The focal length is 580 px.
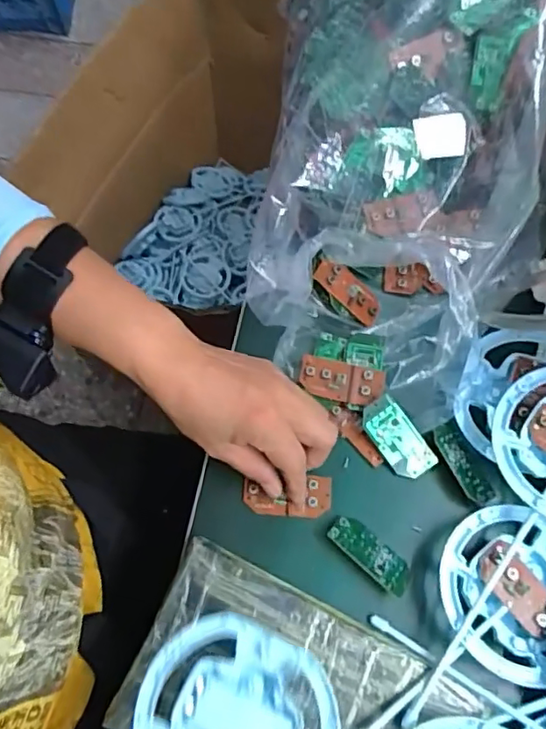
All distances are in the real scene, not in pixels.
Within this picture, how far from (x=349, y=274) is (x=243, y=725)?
1.038 ft

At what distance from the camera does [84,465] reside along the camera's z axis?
485mm

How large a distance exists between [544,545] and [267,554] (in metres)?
0.18

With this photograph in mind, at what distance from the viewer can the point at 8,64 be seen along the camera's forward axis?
1598 mm

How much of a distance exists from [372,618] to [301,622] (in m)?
0.05

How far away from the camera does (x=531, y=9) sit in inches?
18.53

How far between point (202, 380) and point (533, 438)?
0.742 feet

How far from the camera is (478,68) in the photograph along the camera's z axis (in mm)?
468

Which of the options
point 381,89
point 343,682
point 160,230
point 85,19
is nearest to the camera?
point 343,682

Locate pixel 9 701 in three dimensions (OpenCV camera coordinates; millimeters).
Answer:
(-136, 173, 285)

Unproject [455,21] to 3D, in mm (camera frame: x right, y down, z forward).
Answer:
(137, -258, 459)

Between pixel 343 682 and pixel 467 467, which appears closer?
pixel 343 682

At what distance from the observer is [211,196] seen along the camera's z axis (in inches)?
53.05

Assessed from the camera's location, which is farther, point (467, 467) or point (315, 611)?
point (467, 467)

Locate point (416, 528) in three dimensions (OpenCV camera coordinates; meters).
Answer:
(0.100, 0.115, 0.411)

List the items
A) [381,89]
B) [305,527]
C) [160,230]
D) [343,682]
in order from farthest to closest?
[160,230] > [381,89] > [305,527] > [343,682]

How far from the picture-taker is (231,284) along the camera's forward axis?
1.24 m

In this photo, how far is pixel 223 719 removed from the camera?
308 mm

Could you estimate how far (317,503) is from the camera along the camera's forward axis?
0.41 m

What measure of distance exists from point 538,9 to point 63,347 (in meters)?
1.09

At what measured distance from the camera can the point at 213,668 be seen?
32.1 centimetres

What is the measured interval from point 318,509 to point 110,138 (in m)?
0.96

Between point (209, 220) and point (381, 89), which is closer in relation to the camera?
point (381, 89)
